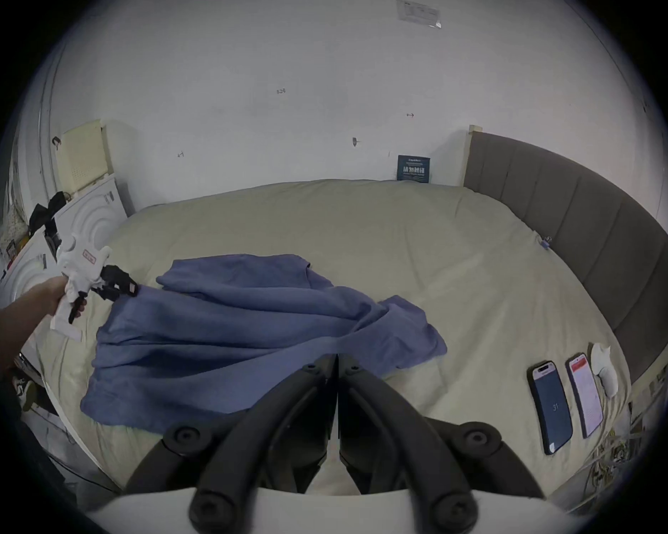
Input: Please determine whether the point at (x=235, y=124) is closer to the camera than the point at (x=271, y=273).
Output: nope
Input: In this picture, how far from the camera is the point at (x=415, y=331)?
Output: about 23.3 centimeters
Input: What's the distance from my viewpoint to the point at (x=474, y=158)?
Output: about 71.8 centimeters
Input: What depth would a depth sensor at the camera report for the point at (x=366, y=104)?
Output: about 73.1 centimeters
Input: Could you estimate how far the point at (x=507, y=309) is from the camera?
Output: about 26.0 centimeters
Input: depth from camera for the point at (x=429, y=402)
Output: about 18.4 centimeters
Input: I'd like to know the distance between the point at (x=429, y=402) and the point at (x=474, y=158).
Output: about 102.6 centimeters
